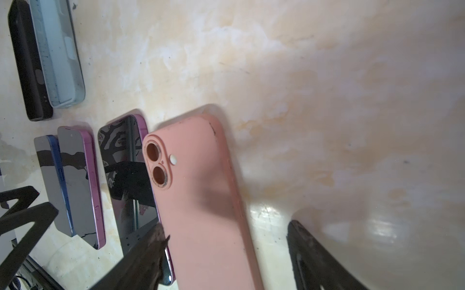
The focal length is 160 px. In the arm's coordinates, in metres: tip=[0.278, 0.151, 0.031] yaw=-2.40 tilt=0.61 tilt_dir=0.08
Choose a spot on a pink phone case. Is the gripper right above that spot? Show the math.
Pink phone case: at (201, 200)
Going straight down, the gripper lands at: (232, 219)
Offset right in the image ≈ -0.025 m
Offset up in the image ≈ 0.005 m
Image right, in the arm's axes = (cos(yaw), sin(yaw)) = (cos(-2.40), sin(-2.40)) = (-0.737, -0.675)
Image up, in the arm's axes = (-sin(yaw), cos(yaw)) = (0.675, -0.737)
Move = offset right × image right + offset up × image up = -0.025 × (-0.737, -0.675) + 0.005 × (0.675, -0.737) = (0.022, 0.013) m
New position = tip + move = (0.278, 0.151) + (0.022, 0.013) = (0.300, 0.164) m
Distance to move = √(0.022² + 0.013²) = 0.026 m
Lined up (within 0.02 m)? 0.026 ≥ 0.02, so no
